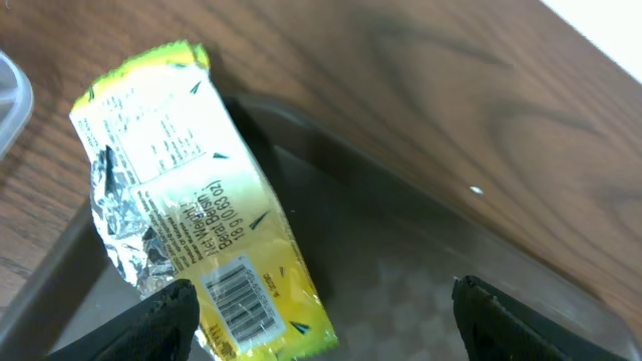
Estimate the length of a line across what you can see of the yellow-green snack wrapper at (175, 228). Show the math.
Physical span ≈ 5.7 cm
Endpoints: (112, 260), (268, 184)
Span in pixels = √((268 - 112)² + (260 - 184)²) = 174 px
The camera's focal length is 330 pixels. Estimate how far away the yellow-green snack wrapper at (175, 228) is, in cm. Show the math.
Depth = focal length · physical span / span in pixels = 330 · 5.7 / 174 = 10.8 cm
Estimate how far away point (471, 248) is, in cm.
17.8
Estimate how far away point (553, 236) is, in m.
0.20
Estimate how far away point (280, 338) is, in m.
0.12
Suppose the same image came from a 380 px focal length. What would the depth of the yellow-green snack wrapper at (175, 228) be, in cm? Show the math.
Depth = focal length · physical span / span in pixels = 380 · 5.7 / 174 = 12.4 cm
